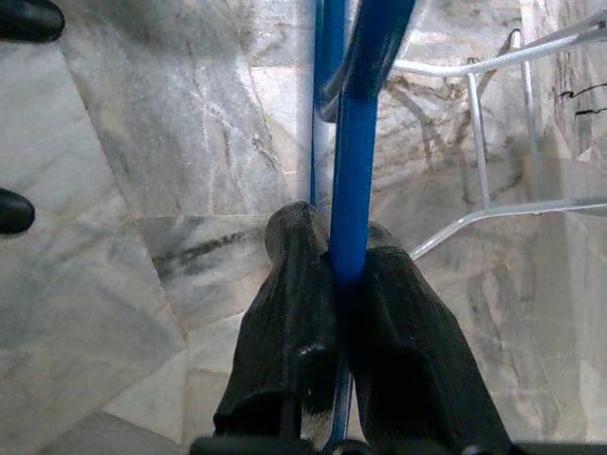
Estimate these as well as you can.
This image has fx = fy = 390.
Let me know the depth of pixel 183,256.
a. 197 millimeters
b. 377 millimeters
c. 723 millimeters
c
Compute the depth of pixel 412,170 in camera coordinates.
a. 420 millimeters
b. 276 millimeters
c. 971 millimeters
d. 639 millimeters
c
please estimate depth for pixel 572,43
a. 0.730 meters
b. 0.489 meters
a
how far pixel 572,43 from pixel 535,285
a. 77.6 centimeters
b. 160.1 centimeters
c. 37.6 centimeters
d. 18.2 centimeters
a
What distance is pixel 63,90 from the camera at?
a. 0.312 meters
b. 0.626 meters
b
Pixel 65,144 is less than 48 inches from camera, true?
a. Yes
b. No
a
